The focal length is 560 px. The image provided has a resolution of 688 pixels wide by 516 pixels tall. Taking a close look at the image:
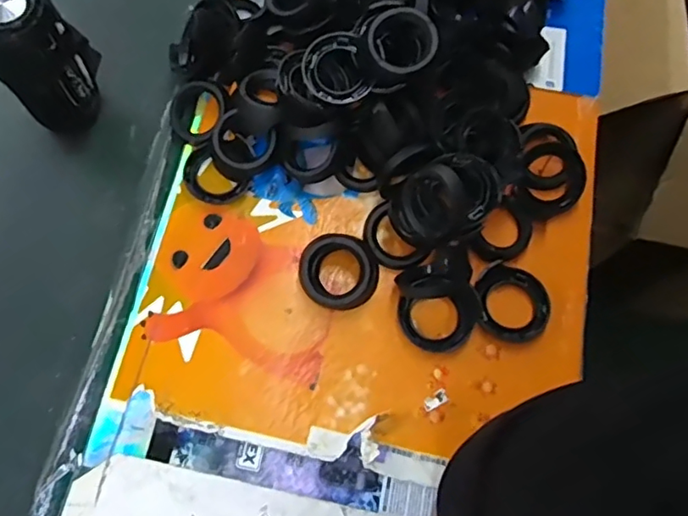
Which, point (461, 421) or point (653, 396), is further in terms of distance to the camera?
point (653, 396)

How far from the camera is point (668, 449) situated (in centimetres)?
126.6

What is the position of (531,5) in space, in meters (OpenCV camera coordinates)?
(0.182, -0.246, 0.556)

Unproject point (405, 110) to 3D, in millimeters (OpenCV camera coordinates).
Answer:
(54, -131, 502)

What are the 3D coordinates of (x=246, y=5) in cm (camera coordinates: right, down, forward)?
(-10.0, -25.8, 56.7)

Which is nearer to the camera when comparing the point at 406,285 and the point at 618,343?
the point at 406,285

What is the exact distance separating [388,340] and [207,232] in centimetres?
18.4

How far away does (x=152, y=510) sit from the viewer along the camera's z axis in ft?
1.381

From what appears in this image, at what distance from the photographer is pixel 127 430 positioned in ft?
1.434

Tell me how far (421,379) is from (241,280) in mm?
172

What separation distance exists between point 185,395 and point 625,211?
2.368ft

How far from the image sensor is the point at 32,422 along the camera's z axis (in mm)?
605

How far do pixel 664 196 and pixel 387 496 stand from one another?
1.670ft

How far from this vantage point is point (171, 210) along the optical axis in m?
0.496

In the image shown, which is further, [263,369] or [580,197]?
[580,197]

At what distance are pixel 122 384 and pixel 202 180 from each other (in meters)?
0.188

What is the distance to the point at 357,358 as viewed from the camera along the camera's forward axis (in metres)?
0.468

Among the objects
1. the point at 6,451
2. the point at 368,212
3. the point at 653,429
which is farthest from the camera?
the point at 653,429

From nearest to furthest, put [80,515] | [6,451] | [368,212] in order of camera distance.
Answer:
[80,515], [368,212], [6,451]

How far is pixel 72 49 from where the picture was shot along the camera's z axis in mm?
458

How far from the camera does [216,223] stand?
0.496 metres

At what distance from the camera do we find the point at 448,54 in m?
0.495

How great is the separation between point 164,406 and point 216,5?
36.1 centimetres
